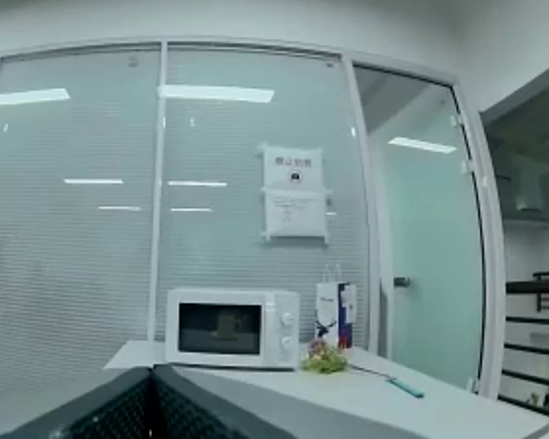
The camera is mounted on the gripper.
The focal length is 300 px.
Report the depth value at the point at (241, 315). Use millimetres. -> 943
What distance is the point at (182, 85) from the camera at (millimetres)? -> 1478
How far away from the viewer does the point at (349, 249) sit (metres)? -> 1.58
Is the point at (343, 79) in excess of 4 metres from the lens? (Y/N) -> N.
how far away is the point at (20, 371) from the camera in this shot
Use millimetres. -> 965
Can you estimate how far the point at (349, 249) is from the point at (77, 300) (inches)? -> 53
